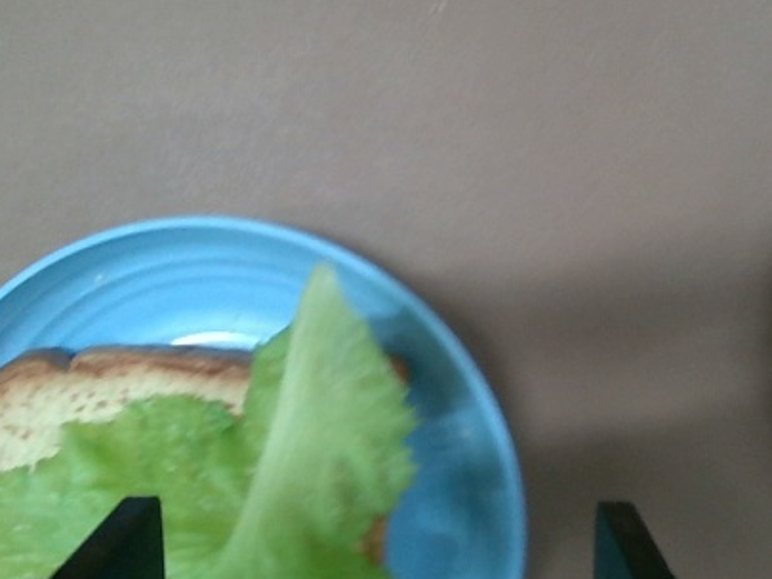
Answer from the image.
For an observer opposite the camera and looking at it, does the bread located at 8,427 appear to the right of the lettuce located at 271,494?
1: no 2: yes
2
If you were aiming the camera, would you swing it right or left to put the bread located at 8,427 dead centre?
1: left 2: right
1
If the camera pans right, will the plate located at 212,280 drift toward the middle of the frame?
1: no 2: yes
1
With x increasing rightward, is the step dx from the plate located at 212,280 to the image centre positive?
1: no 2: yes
2
